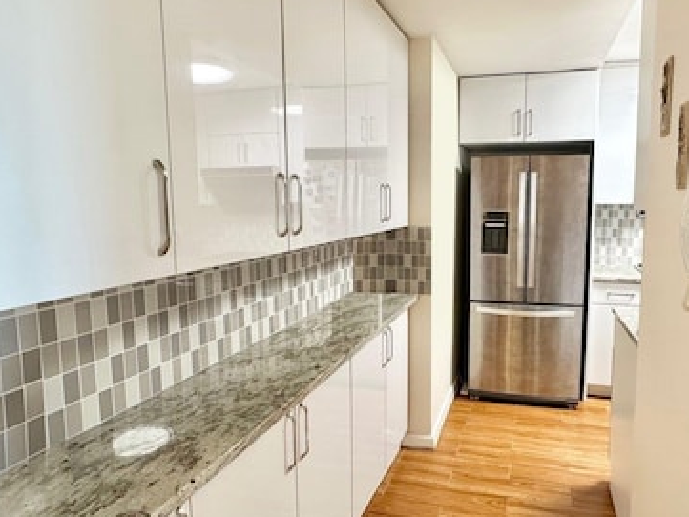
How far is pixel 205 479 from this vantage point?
1089mm

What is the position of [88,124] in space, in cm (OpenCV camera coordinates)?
(-42, -23, 89)

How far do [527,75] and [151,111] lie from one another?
295 centimetres

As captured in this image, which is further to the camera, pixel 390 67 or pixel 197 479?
pixel 390 67

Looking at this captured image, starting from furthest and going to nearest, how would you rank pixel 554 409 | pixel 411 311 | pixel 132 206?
1. pixel 554 409
2. pixel 411 311
3. pixel 132 206

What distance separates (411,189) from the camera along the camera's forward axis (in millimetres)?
2770

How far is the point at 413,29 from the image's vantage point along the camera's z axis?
2517 millimetres

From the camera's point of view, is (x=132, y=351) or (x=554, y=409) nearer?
(x=132, y=351)

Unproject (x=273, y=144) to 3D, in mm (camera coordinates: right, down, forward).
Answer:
(-186, -326, 1432)

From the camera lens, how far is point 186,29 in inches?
42.6

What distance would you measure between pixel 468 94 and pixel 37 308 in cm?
301

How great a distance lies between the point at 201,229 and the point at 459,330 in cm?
295

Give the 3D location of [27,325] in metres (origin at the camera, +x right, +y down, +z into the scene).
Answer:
(-0.67, 0.14, 1.17)

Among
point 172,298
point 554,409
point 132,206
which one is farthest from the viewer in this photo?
point 554,409

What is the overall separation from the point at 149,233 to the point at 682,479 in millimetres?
1455

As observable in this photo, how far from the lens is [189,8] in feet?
3.57

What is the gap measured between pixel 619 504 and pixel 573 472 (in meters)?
0.47

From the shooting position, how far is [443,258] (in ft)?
9.96

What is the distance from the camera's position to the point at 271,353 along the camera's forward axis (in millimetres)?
1875

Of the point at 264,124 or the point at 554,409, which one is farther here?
the point at 554,409

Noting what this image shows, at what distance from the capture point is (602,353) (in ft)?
11.3

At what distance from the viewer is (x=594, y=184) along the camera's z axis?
3319 mm

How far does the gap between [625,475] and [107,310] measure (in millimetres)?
2097
